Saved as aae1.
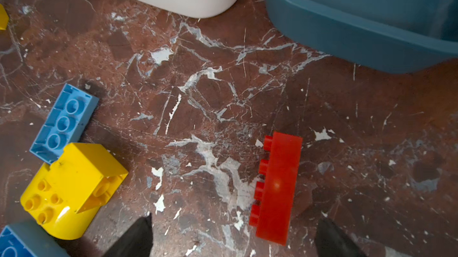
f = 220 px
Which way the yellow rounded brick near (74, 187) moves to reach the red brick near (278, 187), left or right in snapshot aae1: right.
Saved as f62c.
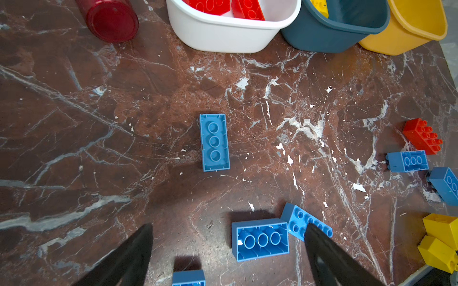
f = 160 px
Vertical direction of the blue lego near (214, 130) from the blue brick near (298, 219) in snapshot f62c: up
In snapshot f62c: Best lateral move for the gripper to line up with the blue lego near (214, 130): left.
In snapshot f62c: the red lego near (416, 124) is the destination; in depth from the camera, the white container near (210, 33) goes farther
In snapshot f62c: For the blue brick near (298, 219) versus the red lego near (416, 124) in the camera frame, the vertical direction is down.
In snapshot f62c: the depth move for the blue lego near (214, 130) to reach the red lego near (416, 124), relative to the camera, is farther
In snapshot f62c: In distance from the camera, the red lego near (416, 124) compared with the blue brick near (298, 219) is farther.
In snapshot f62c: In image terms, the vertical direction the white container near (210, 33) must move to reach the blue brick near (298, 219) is down.
